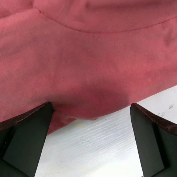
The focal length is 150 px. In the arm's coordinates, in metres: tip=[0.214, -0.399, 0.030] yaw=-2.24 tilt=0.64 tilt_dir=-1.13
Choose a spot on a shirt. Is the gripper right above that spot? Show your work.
Shirt: at (91, 55)
Going straight down, the gripper lands at: (89, 105)
Gap right in the image ≈ 0.004 m
Gap up in the image ≈ 0.049 m
Image right, in the arm's axes = (cos(yaw), sin(yaw)) = (cos(-2.24), sin(-2.24)) = (-0.620, -0.784)
Image up, in the arm's axes = (-sin(yaw), cos(yaw)) = (0.784, -0.620)
Move = gap right * image right + gap up * image up = 0.004 * (-0.620, -0.784) + 0.049 * (0.784, -0.620) = (0.036, -0.034) m
New position = tip + move = (0.214, -0.399) + (0.036, -0.034) = (0.250, -0.433) m
Length of the move = sqrt(0.036^2 + (-0.034)^2) = 0.050 m
Lined up (within 0.02 m)? 0.050 >= 0.02, so no
